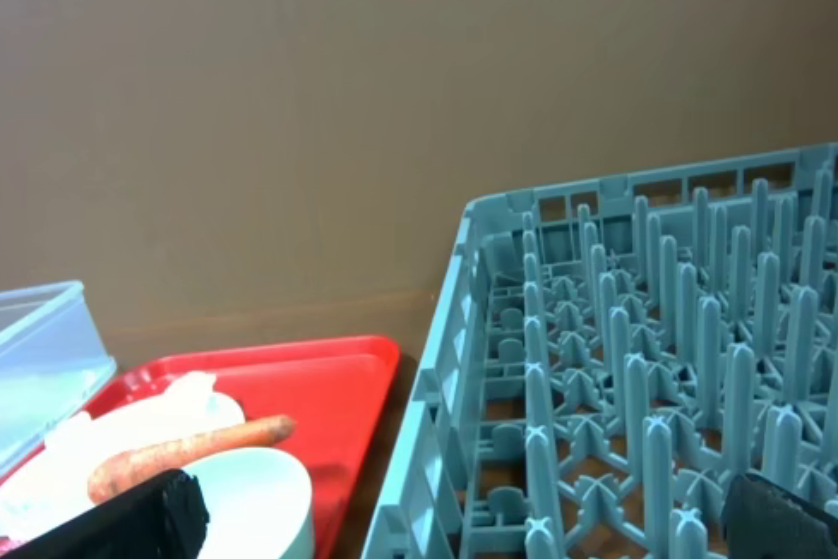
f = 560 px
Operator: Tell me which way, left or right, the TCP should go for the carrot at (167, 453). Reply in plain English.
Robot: Horizontally, the carrot at (167, 453) is offset from the gripper to the left.
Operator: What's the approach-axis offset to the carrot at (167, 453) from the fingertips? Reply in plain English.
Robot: Looking down the gripper's axis, the fingertips are behind the carrot at (167, 453) by 8.6 inches.
